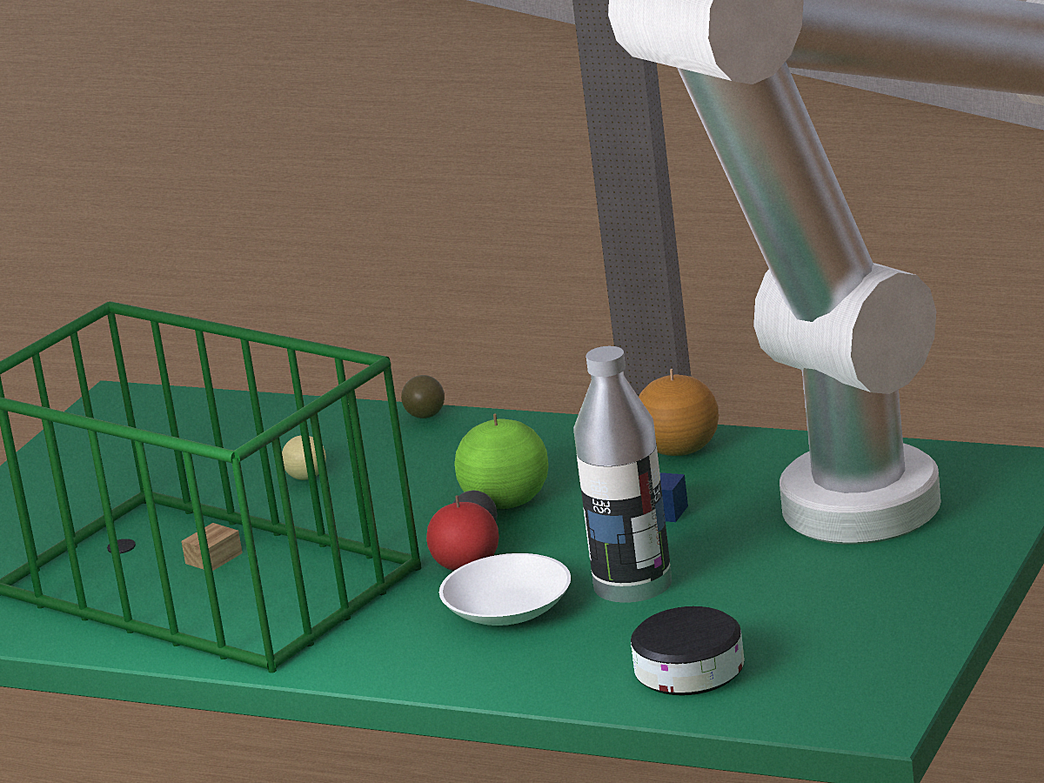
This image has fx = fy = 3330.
The block at <218, 545> — depth?
A) 1.72 m
B) 2.82 m

B

The surface at <234, 518> — depth?
A) 5.74 m
B) 2.89 m
C) 1.46 m

B

The bottle at <620, 485> — depth?
A) 4.81 m
B) 2.64 m
C) 1.45 m
D) 8.78 m

B

